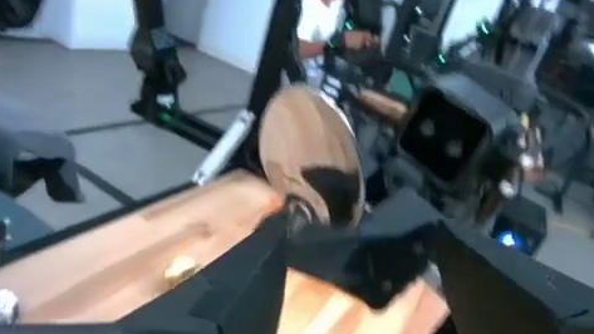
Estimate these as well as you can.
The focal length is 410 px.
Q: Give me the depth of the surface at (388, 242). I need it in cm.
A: 18.3
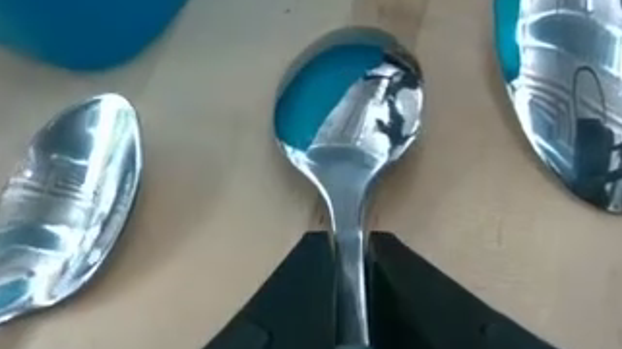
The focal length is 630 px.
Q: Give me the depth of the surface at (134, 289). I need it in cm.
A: 11.6
